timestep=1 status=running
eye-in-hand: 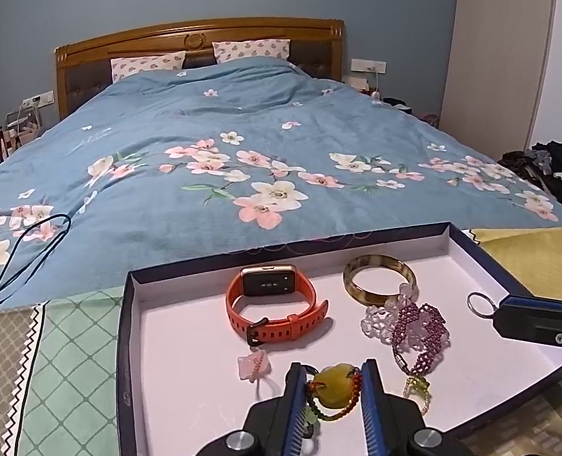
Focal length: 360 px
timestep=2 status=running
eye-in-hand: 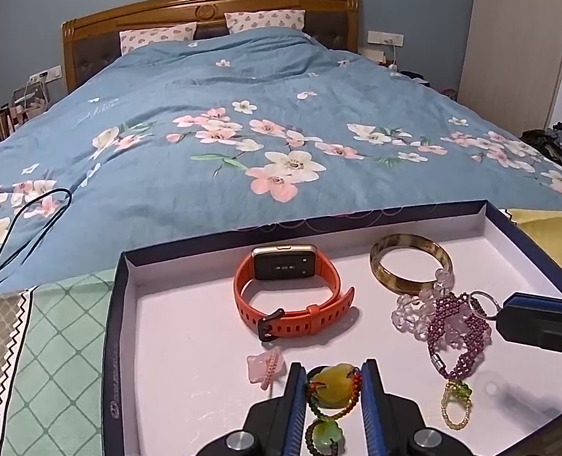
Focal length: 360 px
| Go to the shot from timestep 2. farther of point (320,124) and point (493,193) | Point (320,124) |
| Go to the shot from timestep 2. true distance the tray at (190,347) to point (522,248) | 259 mm |
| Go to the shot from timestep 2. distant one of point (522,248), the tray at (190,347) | Point (522,248) |
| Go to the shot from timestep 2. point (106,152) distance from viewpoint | 624 mm |
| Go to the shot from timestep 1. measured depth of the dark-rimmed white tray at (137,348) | 226 mm |
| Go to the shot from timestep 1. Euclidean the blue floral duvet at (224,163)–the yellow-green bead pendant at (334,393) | 611 mm |
